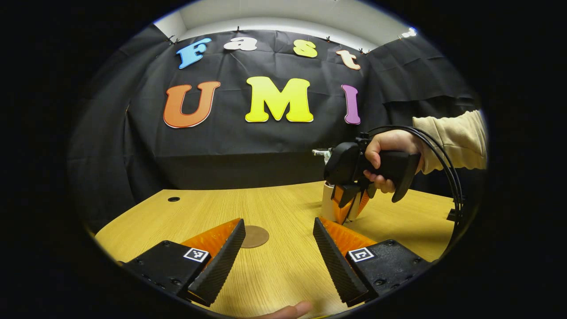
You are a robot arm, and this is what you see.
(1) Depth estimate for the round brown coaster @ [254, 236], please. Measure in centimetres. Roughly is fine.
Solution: 24 centimetres.
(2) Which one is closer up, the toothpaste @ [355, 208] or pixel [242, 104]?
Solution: The toothpaste @ [355, 208].
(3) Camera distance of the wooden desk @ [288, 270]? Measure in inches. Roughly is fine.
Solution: 6 inches.
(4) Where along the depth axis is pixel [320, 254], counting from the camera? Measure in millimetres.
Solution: 187 millimetres.
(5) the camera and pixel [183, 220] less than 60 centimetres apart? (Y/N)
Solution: Y.
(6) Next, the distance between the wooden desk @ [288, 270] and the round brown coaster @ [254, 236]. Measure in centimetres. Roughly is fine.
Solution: 11 centimetres.
